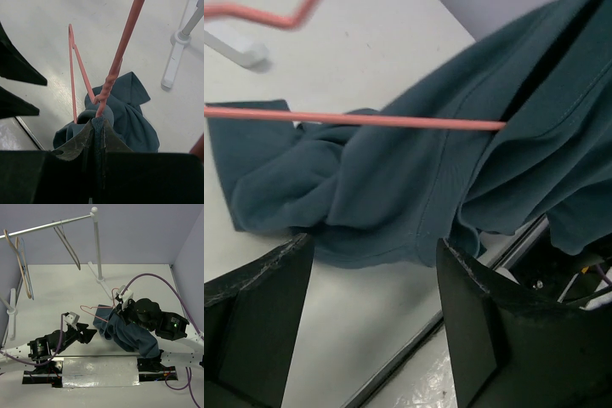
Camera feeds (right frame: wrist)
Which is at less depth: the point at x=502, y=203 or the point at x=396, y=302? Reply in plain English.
The nearer one is the point at x=502, y=203.
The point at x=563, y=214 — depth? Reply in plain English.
The depth is 11.1 in.
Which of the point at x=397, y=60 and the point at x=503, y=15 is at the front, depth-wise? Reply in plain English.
The point at x=397, y=60 is closest.
